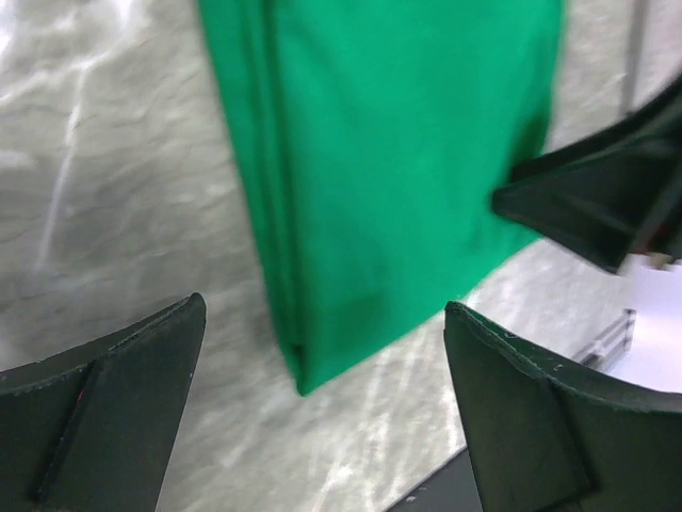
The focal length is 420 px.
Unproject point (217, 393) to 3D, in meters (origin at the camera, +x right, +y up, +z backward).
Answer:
(-0.049, -0.054, -0.167)

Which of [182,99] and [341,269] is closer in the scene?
[182,99]

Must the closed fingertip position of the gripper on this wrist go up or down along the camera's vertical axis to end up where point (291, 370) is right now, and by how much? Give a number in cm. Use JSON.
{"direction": "down", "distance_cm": 3.3}

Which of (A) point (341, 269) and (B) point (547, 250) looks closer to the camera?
(A) point (341, 269)

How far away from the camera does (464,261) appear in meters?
0.24

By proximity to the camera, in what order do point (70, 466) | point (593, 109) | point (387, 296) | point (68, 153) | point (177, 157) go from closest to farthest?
1. point (70, 466)
2. point (68, 153)
3. point (177, 157)
4. point (387, 296)
5. point (593, 109)

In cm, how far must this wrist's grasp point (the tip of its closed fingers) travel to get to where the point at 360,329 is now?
5.9

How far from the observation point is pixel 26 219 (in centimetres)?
11.5

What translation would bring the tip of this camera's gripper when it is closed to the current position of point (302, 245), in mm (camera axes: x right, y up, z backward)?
(-9, 23, -20)

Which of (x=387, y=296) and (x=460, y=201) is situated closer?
(x=387, y=296)

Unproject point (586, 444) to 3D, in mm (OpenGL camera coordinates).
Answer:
(37, -28, -62)

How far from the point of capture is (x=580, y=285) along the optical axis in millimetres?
467

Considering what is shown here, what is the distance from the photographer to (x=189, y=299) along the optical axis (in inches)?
5.61

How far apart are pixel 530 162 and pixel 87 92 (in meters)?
0.25

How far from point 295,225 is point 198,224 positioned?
0.122ft

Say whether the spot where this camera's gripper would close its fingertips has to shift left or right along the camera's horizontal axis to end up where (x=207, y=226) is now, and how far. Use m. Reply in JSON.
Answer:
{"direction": "left", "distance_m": 0.042}

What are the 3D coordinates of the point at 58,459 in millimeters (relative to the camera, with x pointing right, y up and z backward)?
(-50, -36, -74)

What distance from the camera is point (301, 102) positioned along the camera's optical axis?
15.6cm

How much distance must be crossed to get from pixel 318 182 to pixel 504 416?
110 millimetres

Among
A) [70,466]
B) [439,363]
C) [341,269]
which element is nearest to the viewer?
[70,466]

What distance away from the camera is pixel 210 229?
153 mm

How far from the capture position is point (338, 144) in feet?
0.57

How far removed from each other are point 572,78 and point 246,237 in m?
0.34

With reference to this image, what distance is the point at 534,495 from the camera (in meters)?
0.08

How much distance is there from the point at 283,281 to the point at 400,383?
0.399 feet

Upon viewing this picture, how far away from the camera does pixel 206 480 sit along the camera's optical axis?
6.72 inches

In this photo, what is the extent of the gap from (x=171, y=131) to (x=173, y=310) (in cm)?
5.9
